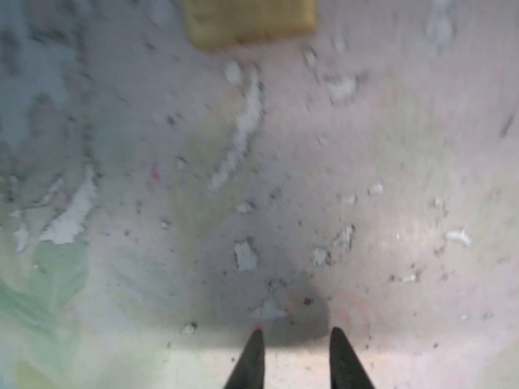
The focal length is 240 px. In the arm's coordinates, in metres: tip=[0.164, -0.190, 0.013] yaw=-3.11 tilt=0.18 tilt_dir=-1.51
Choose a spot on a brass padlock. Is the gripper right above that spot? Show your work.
Brass padlock: at (250, 0)
Spot straight below the gripper: (293, 325)
Offset right in the picture ≈ -0.011 m
Offset up in the picture ≈ 0.102 m
Picture right, in the arm's axes = (cos(yaw), sin(yaw)) = (cos(-3.11), sin(-3.11)) = (-1.000, -0.032)
Picture up, in the arm's axes = (-sin(yaw), cos(yaw)) = (0.032, -1.000)
Move = offset right · picture right + offset up · picture up = -0.011 · (-1.000, -0.032) + 0.102 · (0.032, -1.000) = (0.014, -0.102) m
Target = tip + move = (0.164, -0.190) + (0.014, -0.102) = (0.178, -0.292) m
Length of the move = √(0.014² + (-0.102)²) = 0.103 m
Lined up (within 0.02 m)? 0.103 ≥ 0.02, so no
